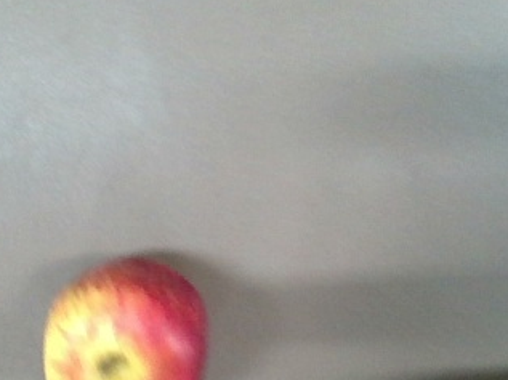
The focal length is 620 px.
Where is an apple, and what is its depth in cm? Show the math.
Location: (127, 329)
Edges: (44, 347), (205, 347)
Apparent size = 205 - 44 = 161 px
True size ≈ 6.4 cm
Distance = focal length · true size / apparent size = 620 · 6.4 / 161 = 24.6 cm
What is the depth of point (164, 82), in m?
0.27
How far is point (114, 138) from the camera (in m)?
0.28
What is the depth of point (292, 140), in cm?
27.3
